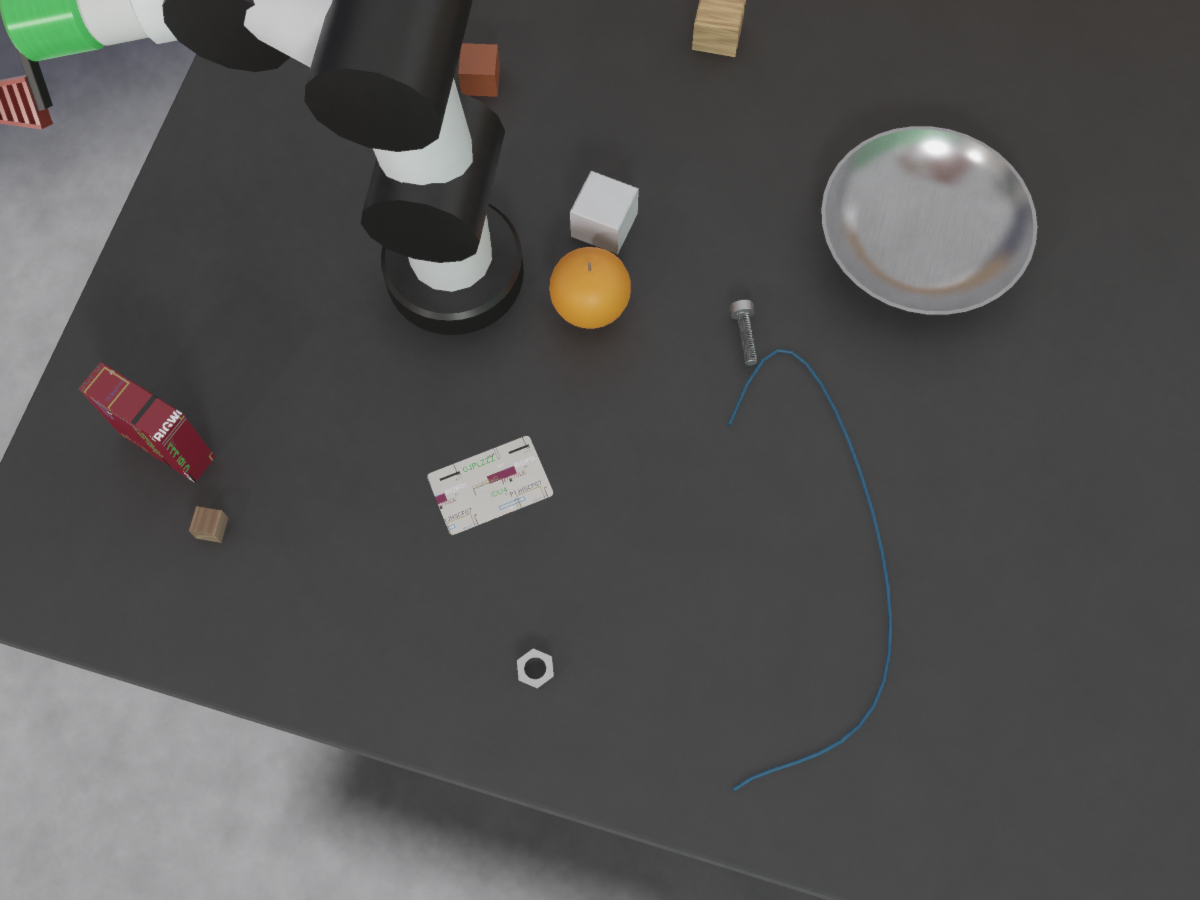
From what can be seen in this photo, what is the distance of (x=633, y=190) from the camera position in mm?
1134

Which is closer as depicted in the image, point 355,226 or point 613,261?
point 613,261

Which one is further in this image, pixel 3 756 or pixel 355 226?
pixel 3 756

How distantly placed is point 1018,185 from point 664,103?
30.6 centimetres

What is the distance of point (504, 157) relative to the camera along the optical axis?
47.04 inches

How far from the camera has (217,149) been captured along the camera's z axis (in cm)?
119.9

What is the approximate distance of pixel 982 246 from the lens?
1.156 metres

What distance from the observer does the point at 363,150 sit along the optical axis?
3.931 ft

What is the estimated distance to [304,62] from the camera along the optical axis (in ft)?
2.973

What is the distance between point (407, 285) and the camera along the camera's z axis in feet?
3.653

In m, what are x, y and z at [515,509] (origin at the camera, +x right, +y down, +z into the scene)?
(-0.065, 0.046, 1.083)

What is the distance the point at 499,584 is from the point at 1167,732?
50.2 cm

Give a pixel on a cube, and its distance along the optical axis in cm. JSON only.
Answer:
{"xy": [208, 524], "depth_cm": 106.0}

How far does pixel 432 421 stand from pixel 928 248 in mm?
431

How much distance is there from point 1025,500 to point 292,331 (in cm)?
59.7

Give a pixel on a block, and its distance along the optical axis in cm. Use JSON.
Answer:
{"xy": [604, 212], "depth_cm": 112.7}

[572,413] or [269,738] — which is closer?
[572,413]

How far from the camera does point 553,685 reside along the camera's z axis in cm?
103.6

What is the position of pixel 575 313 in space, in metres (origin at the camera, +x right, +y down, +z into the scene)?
(-0.019, -0.107, 1.097)
